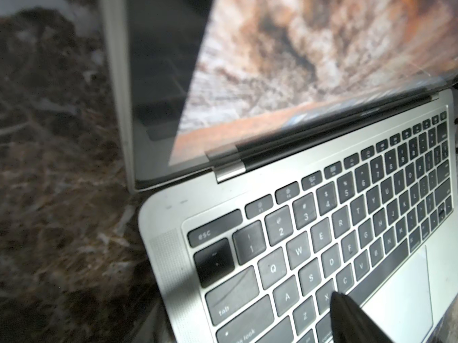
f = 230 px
**Are the gripper fingertips closer than 3.8 in to the keyboard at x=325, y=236? Write 1 for yes and 0 for no.**
1

**Determine whether the laptop is within 2 in of the end-effector fingertips. Write 1 for yes and 0 for no.**
0

